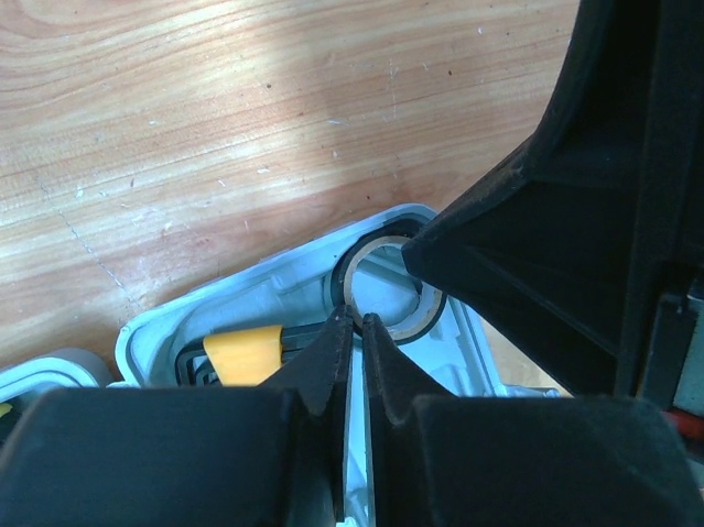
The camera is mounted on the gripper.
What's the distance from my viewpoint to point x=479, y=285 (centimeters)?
12 centimeters from the camera.

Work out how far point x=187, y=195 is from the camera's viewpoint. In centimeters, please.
Roughly 16 centimeters from the viewpoint.

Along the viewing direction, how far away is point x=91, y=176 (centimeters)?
I'd estimate 15 centimeters.

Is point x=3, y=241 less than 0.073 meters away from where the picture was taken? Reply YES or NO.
NO.

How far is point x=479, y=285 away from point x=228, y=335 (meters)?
approx 0.09 meters

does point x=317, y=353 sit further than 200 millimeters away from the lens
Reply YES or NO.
NO.

